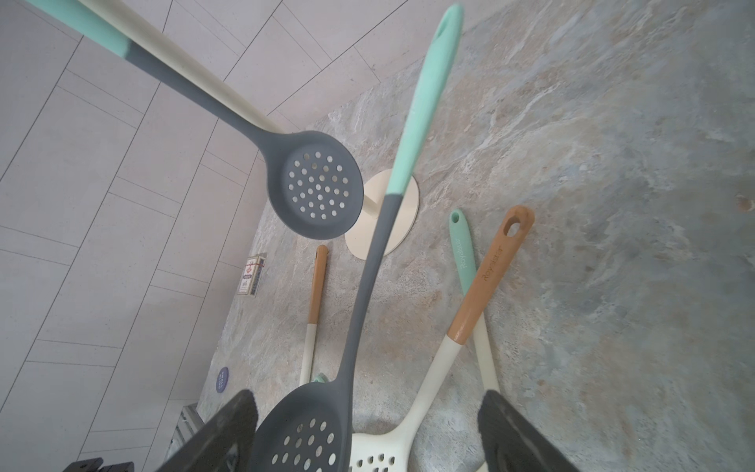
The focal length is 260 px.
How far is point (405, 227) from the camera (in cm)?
36.3
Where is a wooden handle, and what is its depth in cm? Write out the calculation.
Location: (504, 246)
Endpoints: (452, 339), (526, 207)
Size in the image = √((526 - 452)² + (339 - 207)²) = 151 px
Real size ≈ 12.7 cm
Distance = focal length × real size / size in the image = 260 × 12.7 / 151 = 21.9 cm
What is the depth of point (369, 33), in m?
0.46
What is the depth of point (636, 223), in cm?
20.7
